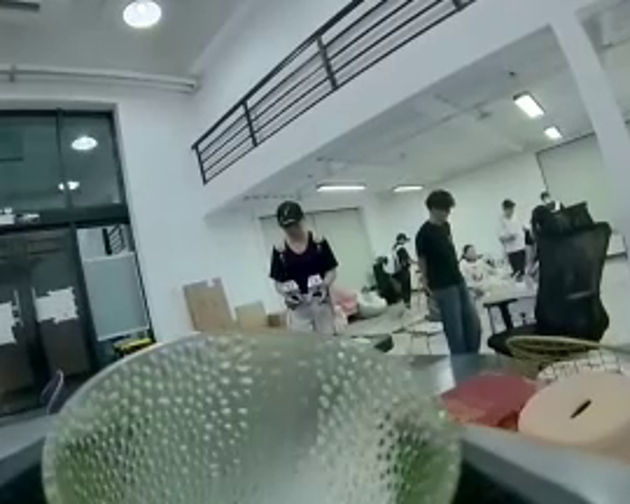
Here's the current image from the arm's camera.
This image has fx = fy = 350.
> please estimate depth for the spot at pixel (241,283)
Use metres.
Roughly 6.10 meters.
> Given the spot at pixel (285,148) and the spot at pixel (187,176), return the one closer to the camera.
The spot at pixel (285,148).
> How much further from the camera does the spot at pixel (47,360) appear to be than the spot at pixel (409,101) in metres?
Roughly 0.76 meters.
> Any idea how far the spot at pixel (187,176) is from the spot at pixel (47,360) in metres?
Roughly 3.74 meters.
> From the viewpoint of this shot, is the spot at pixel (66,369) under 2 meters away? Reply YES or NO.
NO.
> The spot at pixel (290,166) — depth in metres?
Roughly 4.42 meters.
